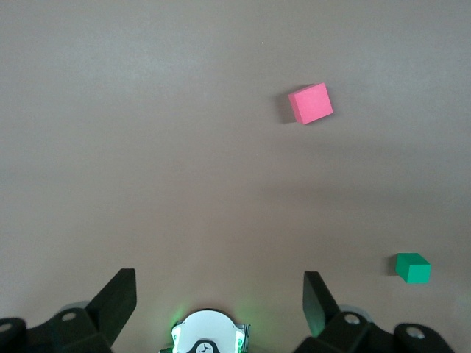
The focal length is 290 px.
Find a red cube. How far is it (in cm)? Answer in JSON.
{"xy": [309, 103], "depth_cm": 52.8}
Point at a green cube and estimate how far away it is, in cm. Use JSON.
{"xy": [412, 268], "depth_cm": 64.0}
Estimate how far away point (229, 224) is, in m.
0.659
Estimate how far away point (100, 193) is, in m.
0.636
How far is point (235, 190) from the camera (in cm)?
63.7
